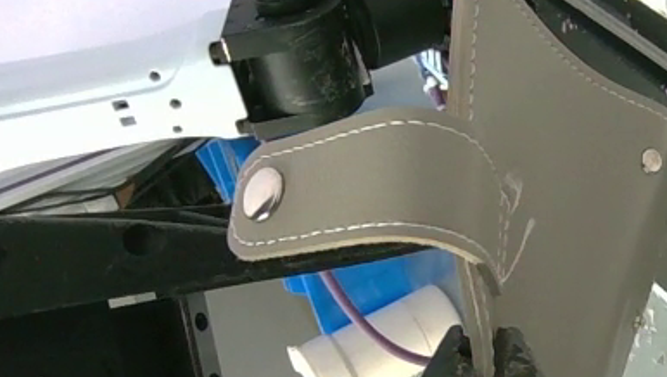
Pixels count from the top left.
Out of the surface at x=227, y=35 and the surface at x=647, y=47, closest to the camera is the surface at x=647, y=47.
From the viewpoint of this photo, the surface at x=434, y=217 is 115 millimeters away.
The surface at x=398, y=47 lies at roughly 480 millimeters from the camera.
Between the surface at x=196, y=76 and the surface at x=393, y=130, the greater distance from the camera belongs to the surface at x=196, y=76.
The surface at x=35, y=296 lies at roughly 176 millimeters from the camera.
